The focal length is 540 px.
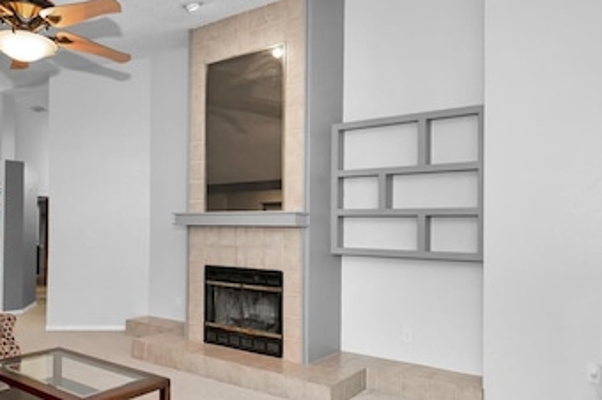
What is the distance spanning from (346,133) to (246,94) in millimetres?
929

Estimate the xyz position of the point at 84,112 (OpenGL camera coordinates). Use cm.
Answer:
(-267, 109, -639)

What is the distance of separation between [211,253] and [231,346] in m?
0.87

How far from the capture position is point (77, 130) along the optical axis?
250 inches

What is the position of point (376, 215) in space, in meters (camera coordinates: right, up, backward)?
(0.57, -0.13, -4.50)

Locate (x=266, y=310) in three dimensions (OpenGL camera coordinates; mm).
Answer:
(-312, -969, -4678)

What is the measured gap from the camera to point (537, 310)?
378 cm

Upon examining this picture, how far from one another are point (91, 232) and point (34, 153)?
341 cm

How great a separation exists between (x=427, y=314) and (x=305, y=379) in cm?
116

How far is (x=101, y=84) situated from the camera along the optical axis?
6.43 meters

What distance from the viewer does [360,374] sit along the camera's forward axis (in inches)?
166

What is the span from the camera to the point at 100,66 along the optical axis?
6.23m

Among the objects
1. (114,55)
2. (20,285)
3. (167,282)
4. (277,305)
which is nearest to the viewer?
(114,55)

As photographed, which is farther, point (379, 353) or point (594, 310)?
point (379, 353)

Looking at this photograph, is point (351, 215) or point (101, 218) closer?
point (351, 215)

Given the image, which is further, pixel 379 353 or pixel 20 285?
pixel 20 285

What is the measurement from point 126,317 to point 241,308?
214cm

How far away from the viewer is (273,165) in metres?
4.73

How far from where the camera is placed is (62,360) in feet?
10.8

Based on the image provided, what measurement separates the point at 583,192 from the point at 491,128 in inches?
27.2

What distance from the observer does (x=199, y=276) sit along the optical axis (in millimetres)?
5040

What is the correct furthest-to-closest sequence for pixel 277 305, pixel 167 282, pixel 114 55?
pixel 167 282, pixel 277 305, pixel 114 55

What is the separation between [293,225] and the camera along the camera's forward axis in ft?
14.8
